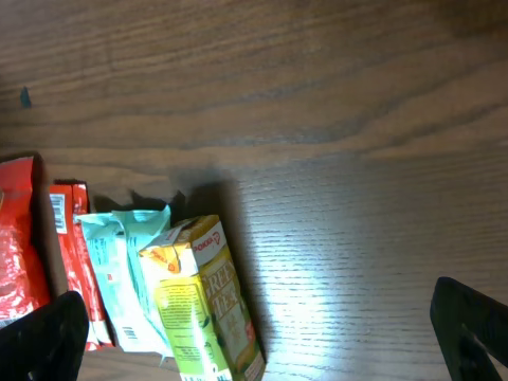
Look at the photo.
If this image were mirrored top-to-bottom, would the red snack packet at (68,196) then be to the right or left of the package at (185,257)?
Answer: left
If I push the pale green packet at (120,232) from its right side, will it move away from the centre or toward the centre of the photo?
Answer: away from the centre
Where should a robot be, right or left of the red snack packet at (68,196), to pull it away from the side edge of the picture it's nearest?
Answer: right
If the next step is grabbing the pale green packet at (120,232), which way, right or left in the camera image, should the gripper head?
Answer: left
